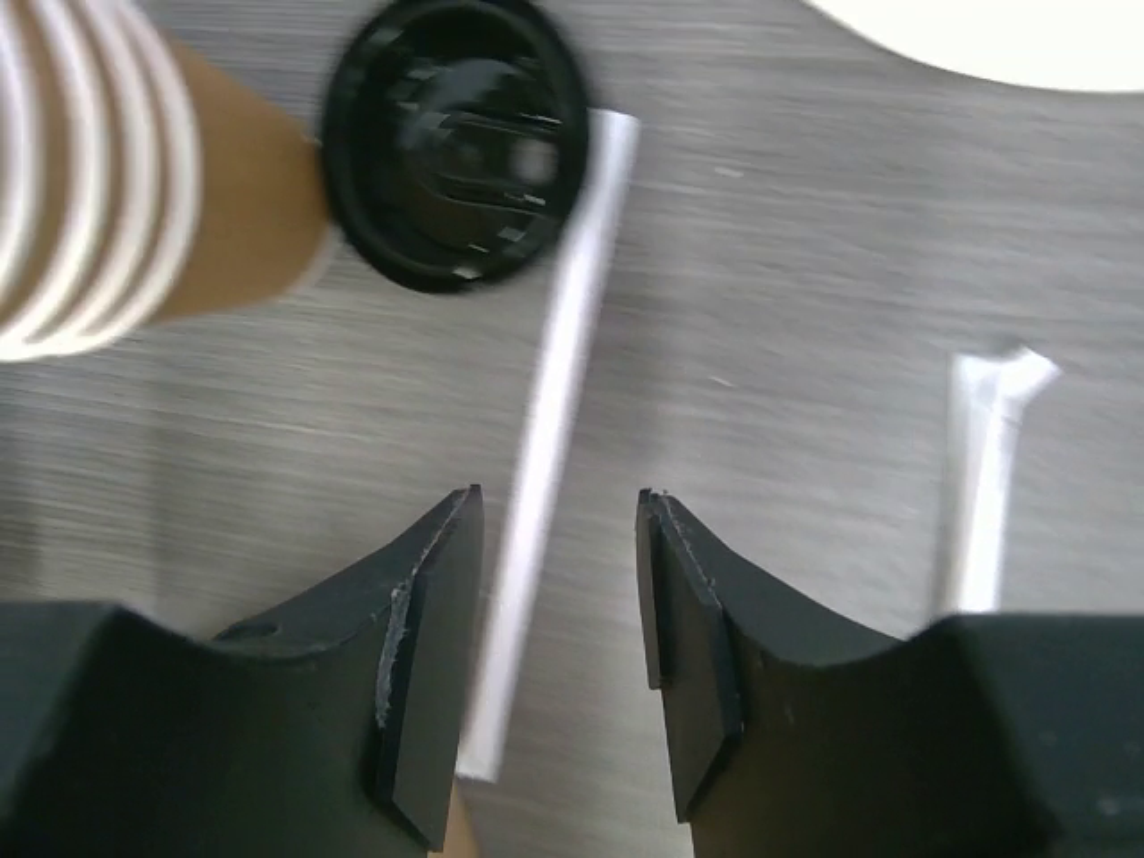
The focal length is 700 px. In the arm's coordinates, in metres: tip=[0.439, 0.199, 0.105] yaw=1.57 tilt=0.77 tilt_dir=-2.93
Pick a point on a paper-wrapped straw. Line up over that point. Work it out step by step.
Paper-wrapped straw: at (558, 385)
Spot straight below the gripper: (619, 450)
Error right in the image ≈ -0.020 m
Error up in the image ≈ 0.022 m
Image right, in the arm's axes = (cos(yaw), sin(yaw)) = (cos(1.57), sin(1.57)) = (0.001, 1.000)
Image up, in the arm's axes = (-sin(yaw), cos(yaw)) = (-1.000, 0.001)
Move = error right × image right + error up × image up = -0.020 × (0.001, 1.000) + 0.022 × (-1.000, 0.001) = (-0.022, -0.020) m
Goal = tip + move = (0.439, 0.199) + (-0.022, -0.020) = (0.417, 0.179) m
Length of the move = √((-0.022)² + (-0.020)²) = 0.030 m
Lined up to begin with (within 0.02 m)? 0.030 ≥ 0.02, so no
